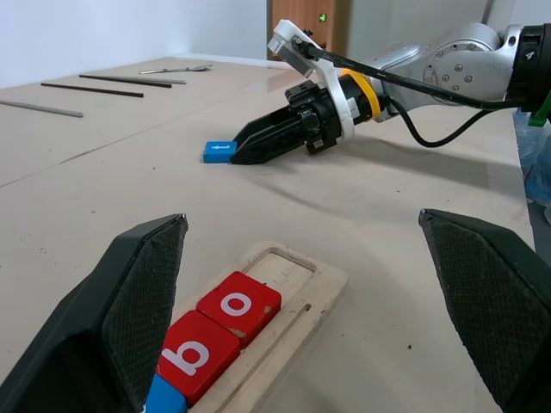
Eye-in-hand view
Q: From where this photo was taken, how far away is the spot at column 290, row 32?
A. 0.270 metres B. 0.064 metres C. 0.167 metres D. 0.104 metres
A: A
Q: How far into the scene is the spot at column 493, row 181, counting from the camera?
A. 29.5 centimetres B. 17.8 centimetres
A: A
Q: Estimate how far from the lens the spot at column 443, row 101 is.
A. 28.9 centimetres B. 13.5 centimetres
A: A
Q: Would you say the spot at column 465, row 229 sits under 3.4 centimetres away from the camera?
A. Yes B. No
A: B
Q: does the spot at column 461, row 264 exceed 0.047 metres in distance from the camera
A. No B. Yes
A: B
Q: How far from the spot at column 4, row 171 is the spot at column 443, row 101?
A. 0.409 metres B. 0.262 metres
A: A
